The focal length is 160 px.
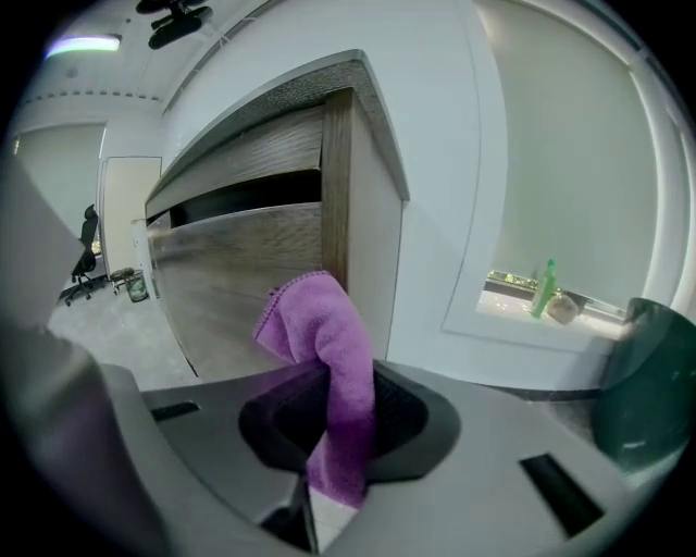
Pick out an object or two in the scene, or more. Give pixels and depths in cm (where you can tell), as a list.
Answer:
- purple cloth (326,359): 9.2 cm
- green bottle (541,288)

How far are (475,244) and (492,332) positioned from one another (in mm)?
339

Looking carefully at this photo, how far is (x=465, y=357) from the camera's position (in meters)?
0.55

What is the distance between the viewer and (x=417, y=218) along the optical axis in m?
0.49

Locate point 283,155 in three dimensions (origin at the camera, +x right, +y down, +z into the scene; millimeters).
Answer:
(-46, -88, 94)

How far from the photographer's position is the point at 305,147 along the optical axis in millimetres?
90

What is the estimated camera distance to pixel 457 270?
483mm

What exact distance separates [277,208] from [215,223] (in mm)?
75

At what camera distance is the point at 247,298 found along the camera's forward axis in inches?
5.41

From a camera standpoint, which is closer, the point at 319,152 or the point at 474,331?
the point at 319,152

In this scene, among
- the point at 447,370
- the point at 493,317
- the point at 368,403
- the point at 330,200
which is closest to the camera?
the point at 368,403

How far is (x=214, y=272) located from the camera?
0.14m

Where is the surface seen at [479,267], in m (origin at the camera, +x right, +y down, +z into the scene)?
(0.422, -0.043, 0.453)

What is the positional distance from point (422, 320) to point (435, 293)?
0.383 ft

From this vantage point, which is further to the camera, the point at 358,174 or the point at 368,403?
the point at 358,174

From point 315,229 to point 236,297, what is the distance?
10.4 centimetres

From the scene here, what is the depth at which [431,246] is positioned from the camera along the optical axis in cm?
49.4

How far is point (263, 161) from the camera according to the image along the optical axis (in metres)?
0.11
